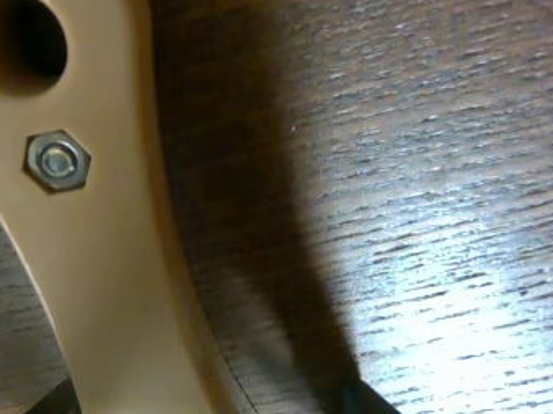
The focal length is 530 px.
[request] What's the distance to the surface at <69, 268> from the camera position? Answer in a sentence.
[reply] Looking through the camera, the surface at <69, 268> is about 6.2cm away.
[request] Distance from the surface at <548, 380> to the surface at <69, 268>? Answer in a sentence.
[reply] The distance from the surface at <69, 268> to the surface at <548, 380> is 8.5cm.
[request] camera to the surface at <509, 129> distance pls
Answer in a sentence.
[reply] Looking through the camera, the surface at <509, 129> is about 7.8cm away.
